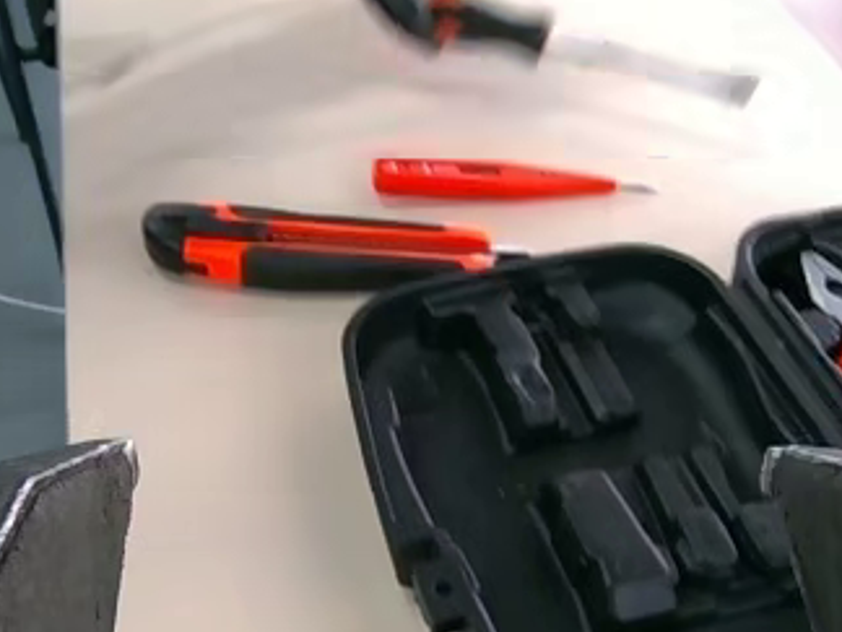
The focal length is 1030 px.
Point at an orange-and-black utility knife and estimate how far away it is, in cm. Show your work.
Position in the image: (261, 248)
Endpoints: (327, 289), (334, 217)
Size in the image = sqrt((334 - 327)^2 + (289 - 217)^2) = 72 px
Physical size: about 3.0 cm
Distance from the camera = focal length * physical size / size in the image = 1030 * 3.0 / 72 = 42.9 cm
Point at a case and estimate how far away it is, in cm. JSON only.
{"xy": [573, 412], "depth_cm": 34.6}
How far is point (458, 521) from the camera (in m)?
0.32
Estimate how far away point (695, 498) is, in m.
0.31
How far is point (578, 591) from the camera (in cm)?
30.0
